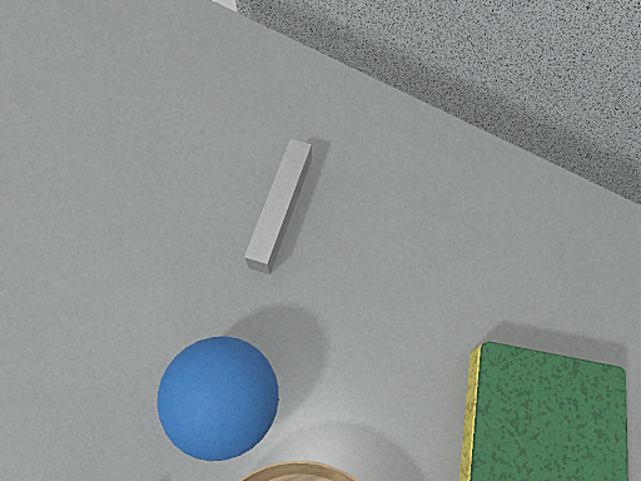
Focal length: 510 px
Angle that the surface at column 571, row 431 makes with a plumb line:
90 degrees
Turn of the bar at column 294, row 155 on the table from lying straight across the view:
73 degrees
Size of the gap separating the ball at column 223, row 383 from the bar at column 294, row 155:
45 mm
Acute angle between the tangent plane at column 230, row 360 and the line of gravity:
54 degrees
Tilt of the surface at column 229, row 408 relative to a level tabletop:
24 degrees
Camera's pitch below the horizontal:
69 degrees
